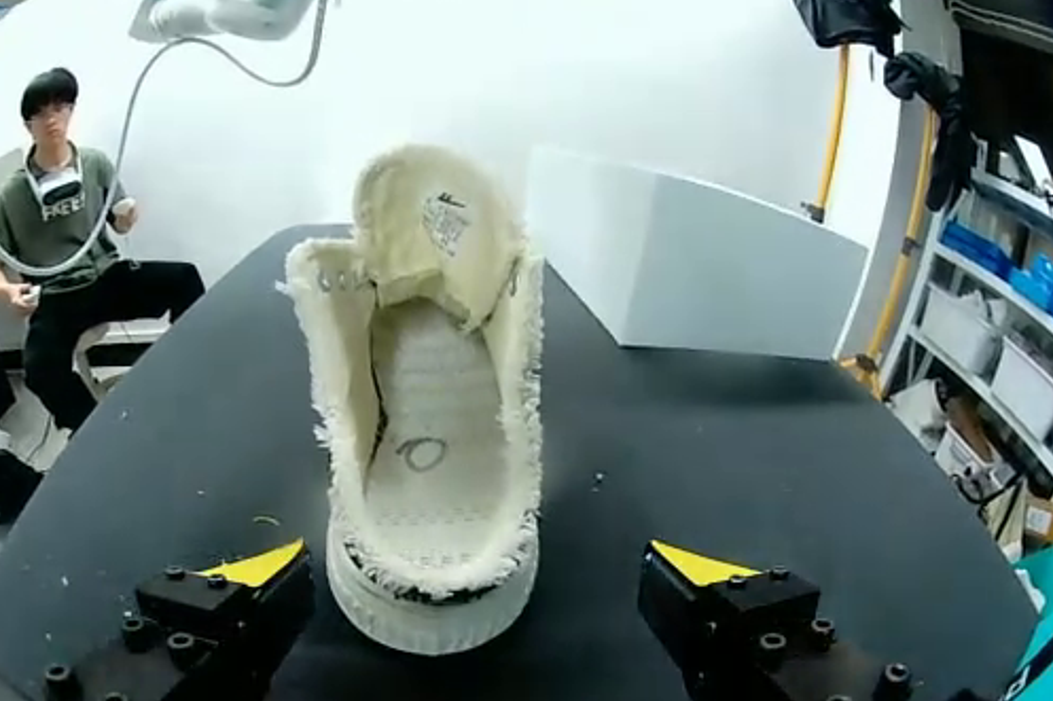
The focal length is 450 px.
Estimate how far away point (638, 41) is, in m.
1.09
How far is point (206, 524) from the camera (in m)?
0.16
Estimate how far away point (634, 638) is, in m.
0.14
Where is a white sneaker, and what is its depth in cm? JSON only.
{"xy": [416, 306], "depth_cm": 25.0}
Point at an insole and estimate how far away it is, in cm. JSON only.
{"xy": [433, 479], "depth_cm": 18.9}
